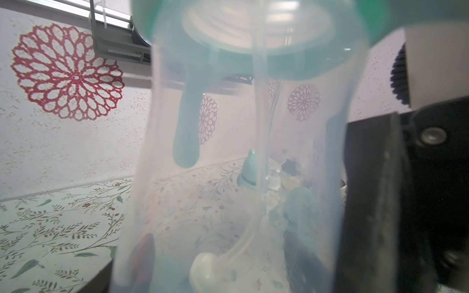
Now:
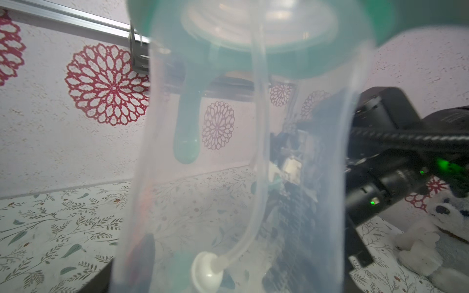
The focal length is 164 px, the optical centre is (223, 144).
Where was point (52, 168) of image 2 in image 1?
[4, 173]
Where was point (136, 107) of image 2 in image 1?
[105, 99]
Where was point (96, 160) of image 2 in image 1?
[60, 162]
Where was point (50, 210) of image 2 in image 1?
[2, 222]
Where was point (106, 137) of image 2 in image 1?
[70, 135]
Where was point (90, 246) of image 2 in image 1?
[50, 260]
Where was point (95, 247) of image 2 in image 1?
[56, 261]
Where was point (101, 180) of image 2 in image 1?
[69, 184]
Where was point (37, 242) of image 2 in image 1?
out of view
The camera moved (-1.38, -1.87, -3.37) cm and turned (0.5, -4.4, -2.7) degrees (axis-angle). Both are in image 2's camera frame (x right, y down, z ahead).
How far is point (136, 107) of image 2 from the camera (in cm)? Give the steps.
Match in image 1: (105, 99)
Lens distortion: small
Without the rotation = (105, 99) rotated by (-0.5, 4.4, 2.7) degrees = (125, 98)
Disparity in x = 125 - 136 = -11 px
Pixels from centre = 125 - 223 = -98 px
Depth = (focal length * move right - pixels from centre * move ahead) / disparity = (164 * (-1.38) - (-98) * (-3.37)) / (-11) = (-226.32 - 330.26) / (-11) = -556.58 / (-11) = 50.6 cm
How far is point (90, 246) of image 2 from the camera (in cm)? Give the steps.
Match in image 1: (50, 260)
Lens distortion: small, but non-square pixels can throw off triangulation
Depth ~ 34.6 cm
